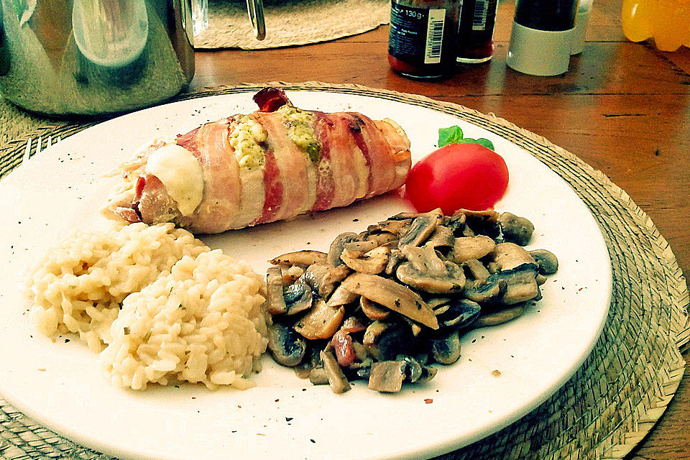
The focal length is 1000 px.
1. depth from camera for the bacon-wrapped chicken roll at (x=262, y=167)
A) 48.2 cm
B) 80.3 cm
A
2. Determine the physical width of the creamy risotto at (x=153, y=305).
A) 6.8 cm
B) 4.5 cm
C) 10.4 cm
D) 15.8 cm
A
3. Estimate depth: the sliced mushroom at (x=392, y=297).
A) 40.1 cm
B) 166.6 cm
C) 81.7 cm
A
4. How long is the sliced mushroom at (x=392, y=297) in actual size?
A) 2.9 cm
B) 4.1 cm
B
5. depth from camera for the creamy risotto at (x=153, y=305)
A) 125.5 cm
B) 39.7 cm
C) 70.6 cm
B
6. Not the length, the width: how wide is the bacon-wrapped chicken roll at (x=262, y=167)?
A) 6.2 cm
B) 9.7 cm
A
